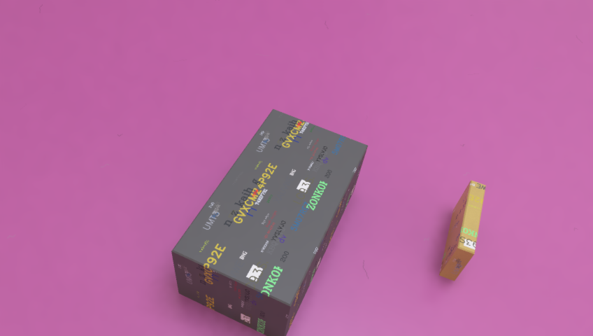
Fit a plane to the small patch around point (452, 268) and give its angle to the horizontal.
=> About 90°.
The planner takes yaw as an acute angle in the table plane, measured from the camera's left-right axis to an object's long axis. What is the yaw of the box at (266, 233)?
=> About 66°.
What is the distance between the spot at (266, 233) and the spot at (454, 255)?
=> About 13 cm.
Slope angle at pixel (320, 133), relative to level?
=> About 0°.
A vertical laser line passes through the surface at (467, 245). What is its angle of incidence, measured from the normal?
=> About 1°.
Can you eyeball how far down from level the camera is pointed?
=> About 50°.
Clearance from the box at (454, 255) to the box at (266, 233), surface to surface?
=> About 8 cm.
